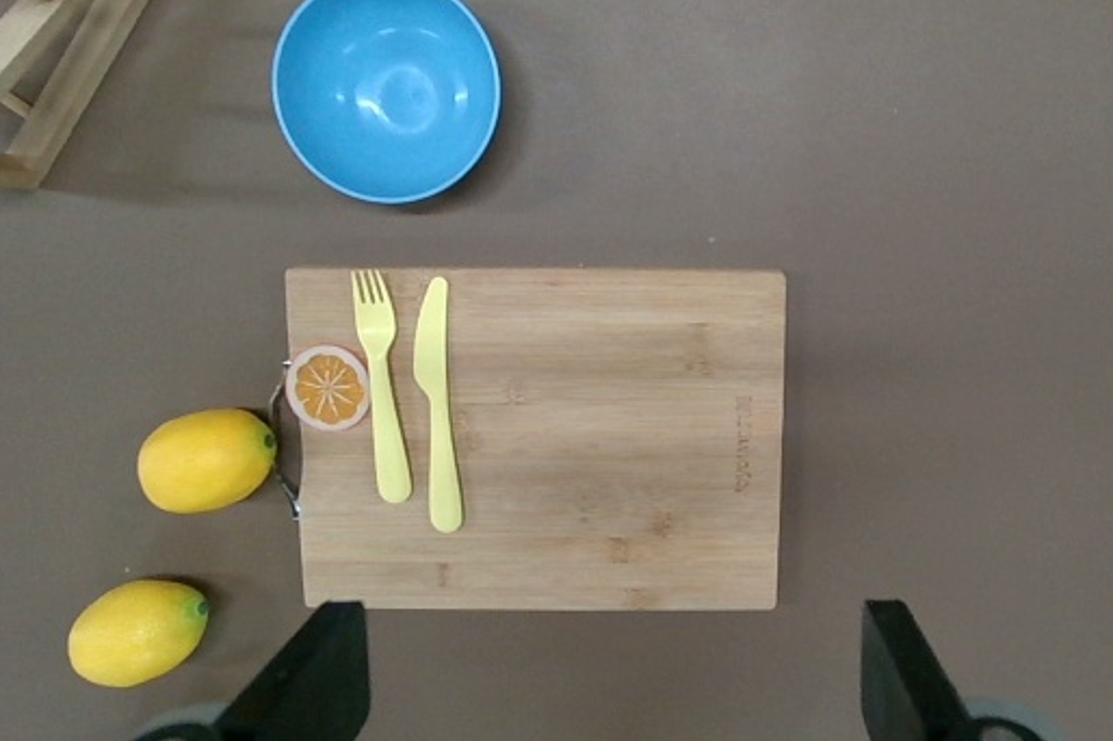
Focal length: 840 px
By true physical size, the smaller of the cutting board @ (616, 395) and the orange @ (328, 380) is the orange.
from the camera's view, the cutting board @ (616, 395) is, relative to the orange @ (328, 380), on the right.
